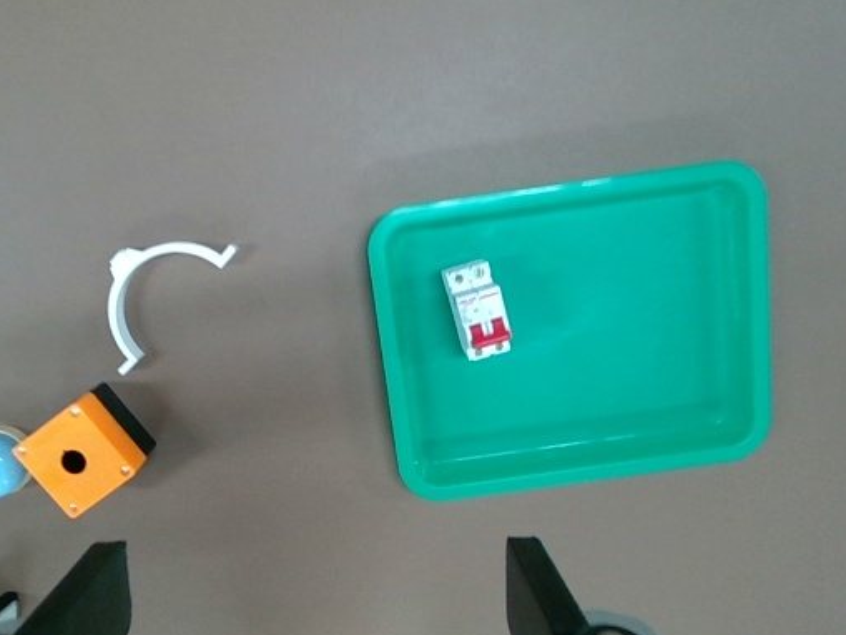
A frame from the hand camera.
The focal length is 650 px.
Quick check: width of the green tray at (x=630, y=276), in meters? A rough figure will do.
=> 0.33 m
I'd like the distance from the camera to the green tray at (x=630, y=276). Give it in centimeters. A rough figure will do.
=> 57 cm
